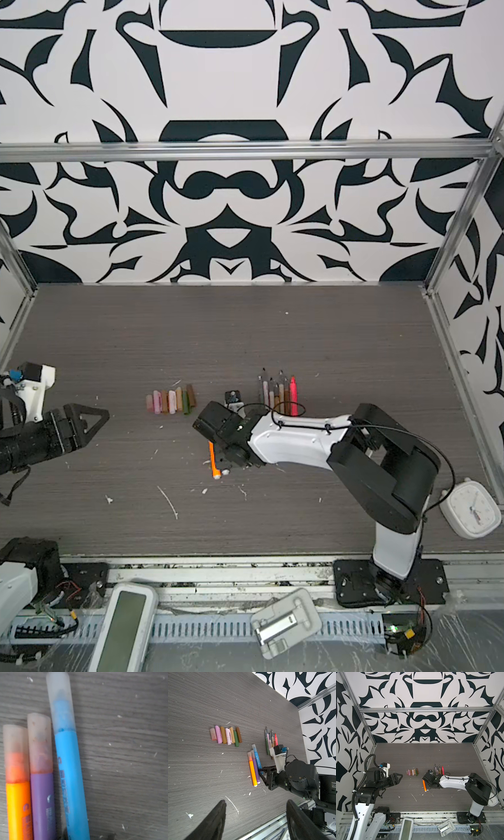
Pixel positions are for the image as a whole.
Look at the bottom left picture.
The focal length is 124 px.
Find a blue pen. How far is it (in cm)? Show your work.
Position in the image: (70, 784)
Opposite edges: (59, 774), (81, 771)
Apparent size = √((81 - 59)² + (774 - 771)²) = 22 px
Physical size ≈ 1.4 cm
Distance from the camera = focal length × physical size / apparent size = 124 × 1.4 / 22 = 7.9 cm
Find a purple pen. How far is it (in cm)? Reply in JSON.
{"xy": [41, 803], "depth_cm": 8.5}
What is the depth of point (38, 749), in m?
0.084
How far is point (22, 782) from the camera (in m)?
0.086
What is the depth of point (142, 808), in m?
0.094
